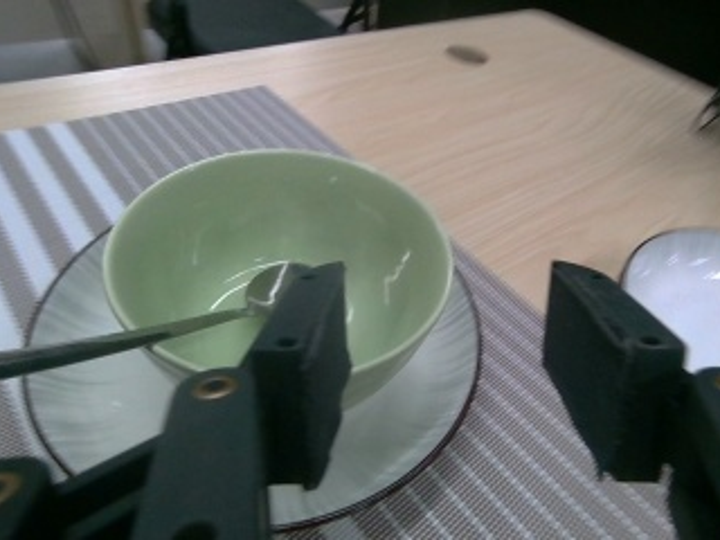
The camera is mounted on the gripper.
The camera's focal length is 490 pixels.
Verify: the spot at pixel (x=131, y=113) has smaller depth from the camera than the spot at pixel (x=388, y=408).
no
What's the distance to the spot at pixel (x=77, y=282) from the camera position, in mm?
219
So is the spot at pixel (x=5, y=34) further from the camera than 3000 mm, would you say?
no
Need to know how much deeper the spot at pixel (x=192, y=43) is than the spot at pixel (x=91, y=156). (Unit: mm)
637
Quick one: depth of the spot at pixel (x=266, y=379), in mm?
73
Between the spot at pixel (x=131, y=113) and the spot at pixel (x=192, y=43), how far is it, in mm?
695
